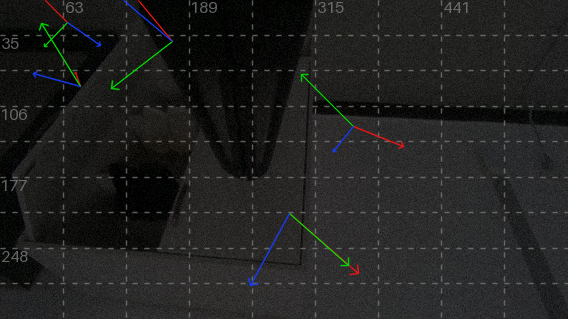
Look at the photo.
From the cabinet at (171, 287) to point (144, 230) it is 25.9 centimeters.
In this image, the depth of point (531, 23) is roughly 84.0 centimeters.
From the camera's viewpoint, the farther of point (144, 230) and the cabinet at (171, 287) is point (144, 230).
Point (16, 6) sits 90.5 centimeters from the camera.
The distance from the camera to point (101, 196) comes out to 67.7 centimeters.
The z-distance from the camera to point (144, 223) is 77.4 centimeters.
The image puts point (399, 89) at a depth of 98.9 centimeters.
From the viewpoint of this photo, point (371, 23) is 86.3 centimeters away.
